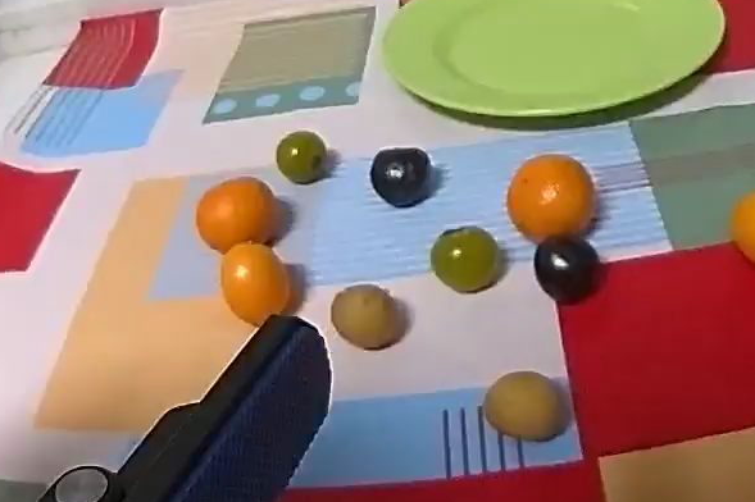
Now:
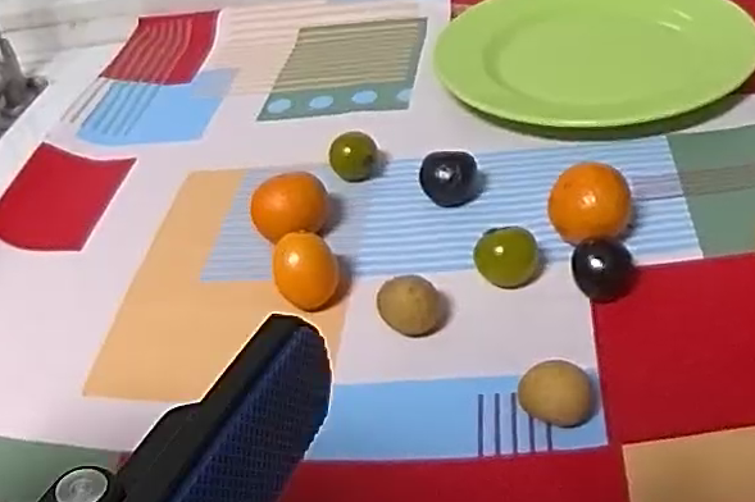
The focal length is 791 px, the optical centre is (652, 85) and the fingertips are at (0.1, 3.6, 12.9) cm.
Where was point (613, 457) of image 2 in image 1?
[589, 472]
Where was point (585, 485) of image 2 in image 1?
out of view
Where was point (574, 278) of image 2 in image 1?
[538, 279]
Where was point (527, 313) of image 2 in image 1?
[489, 319]
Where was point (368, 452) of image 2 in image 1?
[331, 478]
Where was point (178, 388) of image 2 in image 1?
[144, 405]
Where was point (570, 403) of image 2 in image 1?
[539, 416]
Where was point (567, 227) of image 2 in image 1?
[527, 224]
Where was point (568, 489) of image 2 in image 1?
out of view
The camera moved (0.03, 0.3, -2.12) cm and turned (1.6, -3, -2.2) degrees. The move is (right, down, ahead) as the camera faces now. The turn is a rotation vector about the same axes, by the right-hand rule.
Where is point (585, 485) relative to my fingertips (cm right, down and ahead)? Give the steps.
Same point in image 1: out of view, so can't triangulate
Depth: about 25.4 cm
Right of the camera: about -2.4 cm
Down from the camera: about 14.2 cm
Offset = (right, down, depth) - fingertips = (-2.4, 14.2, 25.4) - (0.1, 3.6, 12.9) = (-2.5, 10.6, 12.5) cm
Between the fingers? no
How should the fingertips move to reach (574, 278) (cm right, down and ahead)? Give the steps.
Same point in image 1: (538, 279)
Lens distortion: small
Without the rotation = (538, 279) rotated by (-1.6, 3, 2.2) degrees = (572, 298)
Shift in y = 298 - 278 = 20 px
Pixels from centre = 298 - 85 = 213 px
Depth = (focal length * move down - pixels from centre * move ahead) / shift = (791 * 0.3 - 213 * (-2.12)) / 20 = (237.3 - (-451.56)) / 20 = 688.86 / 20 = 34.4 cm
Right of the camera: about -3.5 cm
Down from the camera: about 8.6 cm
Offset = (right, down, depth) - fingertips = (-3.5, 8.6, 34.4) - (0.1, 3.6, 12.9) = (-3.6, 5.0, 21.5) cm
Between the fingers? no
